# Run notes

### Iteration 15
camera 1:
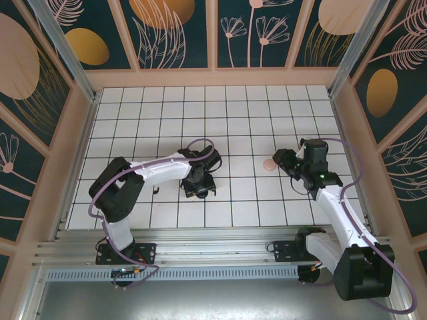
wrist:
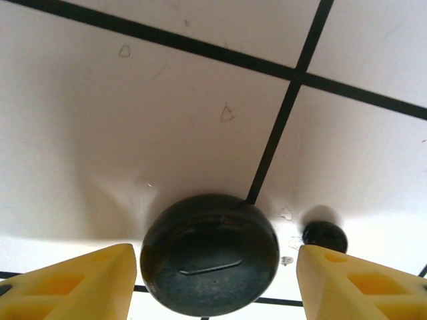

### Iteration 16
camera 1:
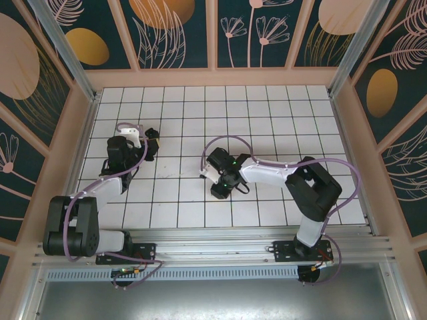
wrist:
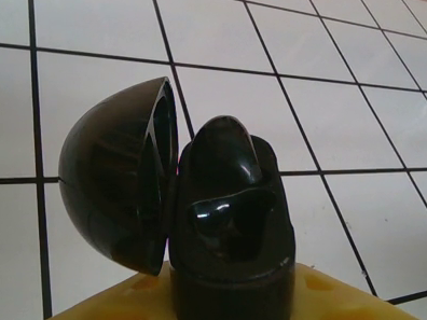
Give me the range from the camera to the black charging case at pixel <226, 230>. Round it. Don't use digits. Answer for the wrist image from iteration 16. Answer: seven centimetres
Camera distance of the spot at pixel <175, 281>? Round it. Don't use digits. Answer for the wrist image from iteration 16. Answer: seven centimetres
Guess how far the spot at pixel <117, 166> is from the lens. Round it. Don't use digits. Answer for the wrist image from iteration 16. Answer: eight centimetres
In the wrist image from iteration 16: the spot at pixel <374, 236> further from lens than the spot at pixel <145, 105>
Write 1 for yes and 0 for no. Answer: 1
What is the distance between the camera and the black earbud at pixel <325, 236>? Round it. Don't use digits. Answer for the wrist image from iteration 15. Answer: ten centimetres
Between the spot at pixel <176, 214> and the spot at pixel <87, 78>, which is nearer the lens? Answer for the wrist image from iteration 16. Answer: the spot at pixel <176, 214>
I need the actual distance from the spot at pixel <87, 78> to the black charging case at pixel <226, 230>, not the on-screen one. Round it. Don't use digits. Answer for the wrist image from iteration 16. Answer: twenty-four centimetres
